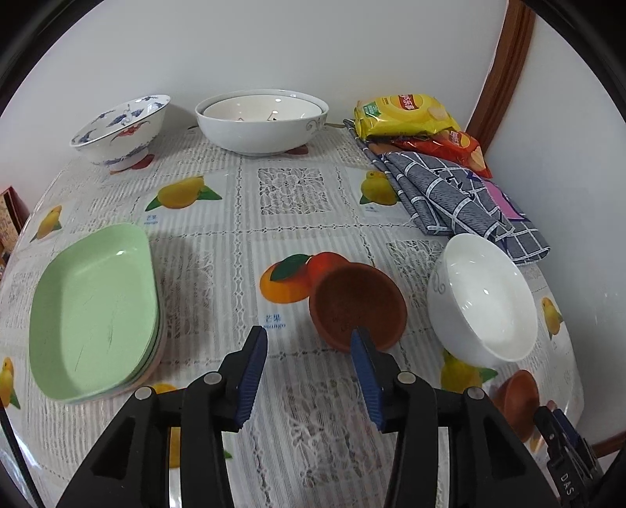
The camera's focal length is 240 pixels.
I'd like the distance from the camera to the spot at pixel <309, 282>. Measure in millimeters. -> 199 mm
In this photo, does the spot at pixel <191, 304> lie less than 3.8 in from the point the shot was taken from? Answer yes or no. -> no
